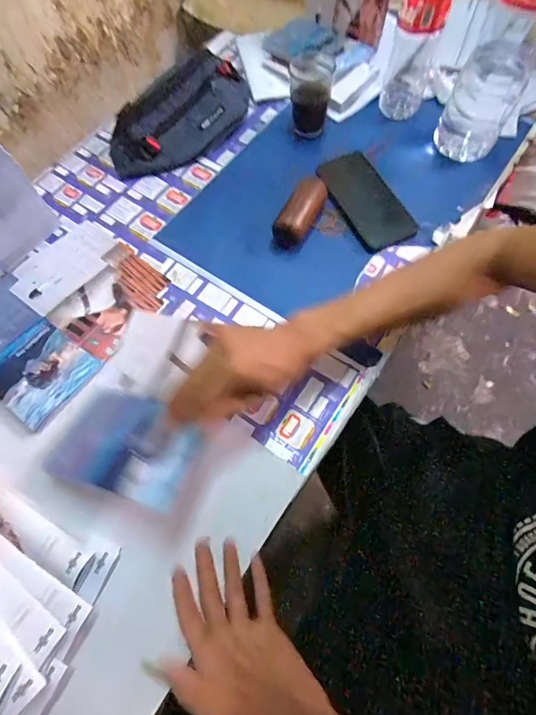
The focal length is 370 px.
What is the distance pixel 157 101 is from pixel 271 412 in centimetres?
49.4

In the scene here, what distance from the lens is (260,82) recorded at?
2.114 ft

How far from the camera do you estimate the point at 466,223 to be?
49.8 cm

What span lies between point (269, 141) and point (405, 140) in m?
0.215

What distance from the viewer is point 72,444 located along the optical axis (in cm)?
38.8

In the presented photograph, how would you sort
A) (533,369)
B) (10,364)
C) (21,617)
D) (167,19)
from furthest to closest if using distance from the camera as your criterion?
(533,369) → (167,19) → (10,364) → (21,617)

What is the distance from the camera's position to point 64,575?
34.1 cm

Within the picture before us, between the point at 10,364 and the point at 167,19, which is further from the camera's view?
the point at 167,19

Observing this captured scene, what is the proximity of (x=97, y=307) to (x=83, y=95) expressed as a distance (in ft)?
1.451

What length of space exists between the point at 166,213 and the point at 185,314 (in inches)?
6.83

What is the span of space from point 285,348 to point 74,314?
29.4 centimetres

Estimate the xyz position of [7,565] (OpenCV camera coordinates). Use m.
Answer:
(-0.236, 0.188, 0.336)

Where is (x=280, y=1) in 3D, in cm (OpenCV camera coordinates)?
(2.3, -68.9, 70.8)

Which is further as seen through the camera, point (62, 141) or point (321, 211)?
point (62, 141)

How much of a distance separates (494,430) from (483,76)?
1.040 m

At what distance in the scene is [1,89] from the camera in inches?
21.54

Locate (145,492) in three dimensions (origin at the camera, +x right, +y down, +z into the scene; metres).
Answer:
(-0.103, 0.113, 0.311)

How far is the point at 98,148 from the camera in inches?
23.80

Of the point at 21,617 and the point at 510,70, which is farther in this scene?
the point at 510,70

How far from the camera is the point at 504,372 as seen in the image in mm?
1205

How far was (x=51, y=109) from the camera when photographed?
61.4 cm

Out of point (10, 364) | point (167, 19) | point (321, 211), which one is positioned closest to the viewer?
point (10, 364)

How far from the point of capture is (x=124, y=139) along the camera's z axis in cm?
55.2
